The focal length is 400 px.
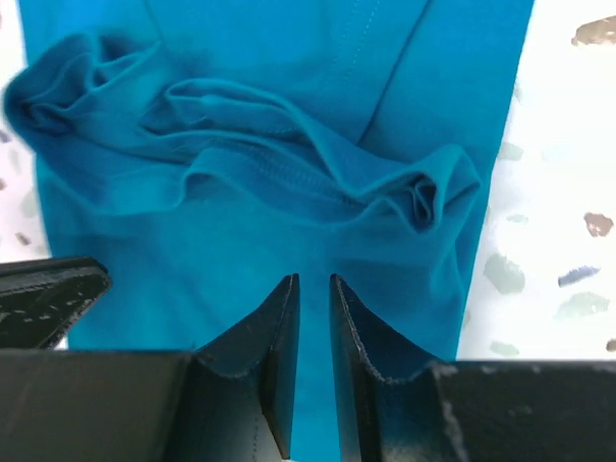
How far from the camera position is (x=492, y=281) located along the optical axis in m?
0.164

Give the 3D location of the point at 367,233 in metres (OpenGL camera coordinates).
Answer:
(0.023, -0.001, -0.153)

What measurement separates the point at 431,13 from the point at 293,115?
2.45 inches

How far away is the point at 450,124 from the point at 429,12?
39 mm

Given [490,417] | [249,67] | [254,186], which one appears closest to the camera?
[490,417]

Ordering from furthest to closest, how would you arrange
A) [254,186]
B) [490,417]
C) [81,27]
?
[81,27], [254,186], [490,417]

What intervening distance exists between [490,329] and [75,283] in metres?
0.174

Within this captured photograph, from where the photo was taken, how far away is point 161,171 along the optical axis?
0.162 m

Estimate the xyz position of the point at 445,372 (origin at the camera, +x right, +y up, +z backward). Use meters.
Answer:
(0.011, -0.012, -0.032)

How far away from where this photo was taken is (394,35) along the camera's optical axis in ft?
0.468

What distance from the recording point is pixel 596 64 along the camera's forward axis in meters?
0.131

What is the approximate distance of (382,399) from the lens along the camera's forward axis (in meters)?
0.046

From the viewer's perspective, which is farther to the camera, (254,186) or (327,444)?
(327,444)

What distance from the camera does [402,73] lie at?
0.481 ft

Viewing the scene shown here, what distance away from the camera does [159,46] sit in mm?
143

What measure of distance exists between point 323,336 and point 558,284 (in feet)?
0.325

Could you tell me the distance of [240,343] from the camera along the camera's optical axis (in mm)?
84

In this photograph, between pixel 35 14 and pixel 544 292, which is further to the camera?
pixel 35 14

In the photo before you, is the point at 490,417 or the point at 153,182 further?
the point at 153,182

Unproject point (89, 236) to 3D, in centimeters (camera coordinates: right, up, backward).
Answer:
(-11.3, -0.3, -20.8)

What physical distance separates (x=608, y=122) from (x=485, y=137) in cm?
4.1

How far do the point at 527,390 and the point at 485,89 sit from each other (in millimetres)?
133

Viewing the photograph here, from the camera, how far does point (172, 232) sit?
19.0cm
